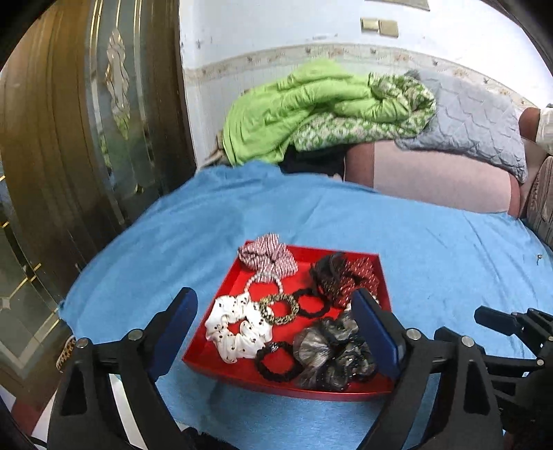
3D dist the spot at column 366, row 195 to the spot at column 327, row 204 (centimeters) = 16
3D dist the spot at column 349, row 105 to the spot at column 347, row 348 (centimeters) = 73
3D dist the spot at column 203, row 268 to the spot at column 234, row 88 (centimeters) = 100
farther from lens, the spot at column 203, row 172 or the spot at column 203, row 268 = spot at column 203, row 172
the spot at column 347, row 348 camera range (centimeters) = 18
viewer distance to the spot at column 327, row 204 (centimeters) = 56
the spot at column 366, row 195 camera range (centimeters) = 61
